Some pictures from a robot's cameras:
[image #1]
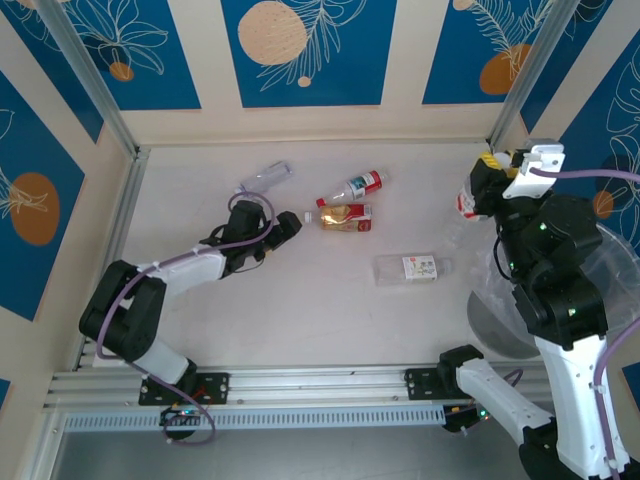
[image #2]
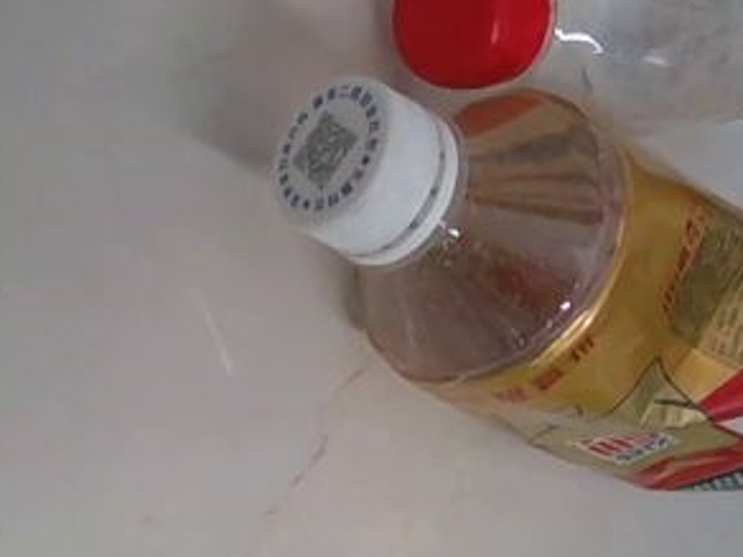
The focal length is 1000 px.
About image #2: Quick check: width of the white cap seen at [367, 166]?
1.3 inches
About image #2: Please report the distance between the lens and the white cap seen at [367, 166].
6.6 inches
